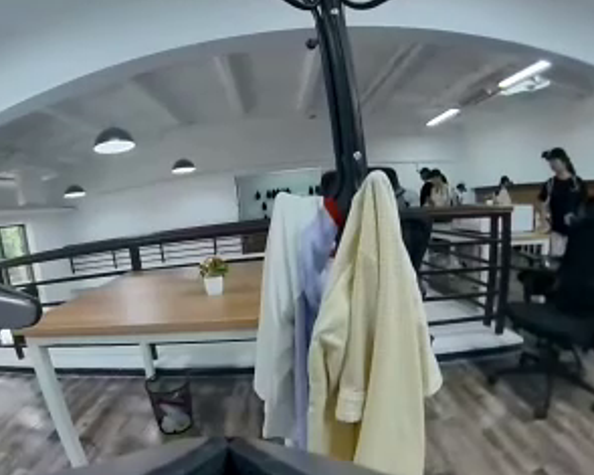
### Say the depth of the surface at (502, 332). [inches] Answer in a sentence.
The surface at (502, 332) is at a depth of 81.9 in.

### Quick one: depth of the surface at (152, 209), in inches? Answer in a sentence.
Seen from the camera, the surface at (152, 209) lies at a depth of 264.6 in.

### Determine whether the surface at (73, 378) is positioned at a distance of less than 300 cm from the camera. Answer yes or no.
yes

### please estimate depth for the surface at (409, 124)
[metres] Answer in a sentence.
From the viewpoint of this photo, the surface at (409, 124) is 6.803 m away.

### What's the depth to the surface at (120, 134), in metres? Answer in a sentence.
The estimated depth of the surface at (120, 134) from the camera is 3.309 m.

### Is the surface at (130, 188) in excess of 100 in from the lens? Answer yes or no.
yes

